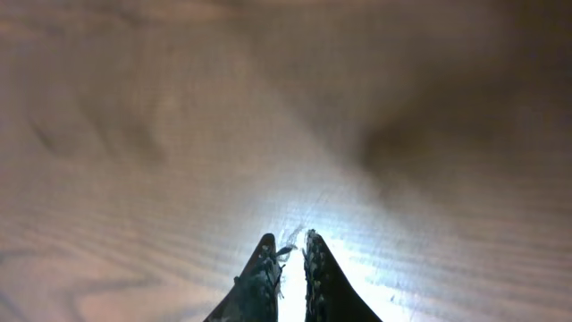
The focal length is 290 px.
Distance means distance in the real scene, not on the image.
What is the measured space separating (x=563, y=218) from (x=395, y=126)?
8.2cm

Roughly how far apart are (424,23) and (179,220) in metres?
0.185

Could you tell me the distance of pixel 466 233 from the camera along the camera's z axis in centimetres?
14.0

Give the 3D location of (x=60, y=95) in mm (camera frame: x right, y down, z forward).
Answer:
(-178, -51, 229)

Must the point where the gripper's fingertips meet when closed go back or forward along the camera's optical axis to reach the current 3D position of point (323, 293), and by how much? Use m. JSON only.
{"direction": "back", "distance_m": 0.033}

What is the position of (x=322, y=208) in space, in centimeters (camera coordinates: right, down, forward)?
(2.2, 2.7, 16.3)

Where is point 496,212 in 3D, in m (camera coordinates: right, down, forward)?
(0.100, 0.025, 0.135)

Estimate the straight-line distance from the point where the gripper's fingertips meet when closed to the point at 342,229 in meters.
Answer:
0.073

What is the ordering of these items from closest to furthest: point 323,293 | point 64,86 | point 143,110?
point 323,293, point 143,110, point 64,86

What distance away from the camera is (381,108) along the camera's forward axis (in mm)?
151

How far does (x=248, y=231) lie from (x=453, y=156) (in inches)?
4.71

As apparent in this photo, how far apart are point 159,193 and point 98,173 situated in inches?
2.33

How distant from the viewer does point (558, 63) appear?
126 millimetres

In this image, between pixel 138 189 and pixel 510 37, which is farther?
pixel 138 189

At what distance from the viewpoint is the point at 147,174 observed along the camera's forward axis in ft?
0.666

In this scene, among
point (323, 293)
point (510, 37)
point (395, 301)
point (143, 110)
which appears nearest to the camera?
point (323, 293)

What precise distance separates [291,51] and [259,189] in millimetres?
82

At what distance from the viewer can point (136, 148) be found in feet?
0.674

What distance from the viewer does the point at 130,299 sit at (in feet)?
0.700

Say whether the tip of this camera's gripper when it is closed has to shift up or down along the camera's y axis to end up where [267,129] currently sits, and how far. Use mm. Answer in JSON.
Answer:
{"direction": "up", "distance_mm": 53}

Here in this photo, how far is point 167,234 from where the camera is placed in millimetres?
199

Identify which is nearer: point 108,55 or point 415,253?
point 415,253

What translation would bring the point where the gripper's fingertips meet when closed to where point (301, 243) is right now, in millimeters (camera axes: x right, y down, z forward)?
(11, 14, 73)

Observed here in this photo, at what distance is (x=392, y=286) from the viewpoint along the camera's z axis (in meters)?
0.152

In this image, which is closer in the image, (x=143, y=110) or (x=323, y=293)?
(x=323, y=293)

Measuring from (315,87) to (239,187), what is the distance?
0.075 meters

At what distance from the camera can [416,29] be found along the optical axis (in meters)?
0.144
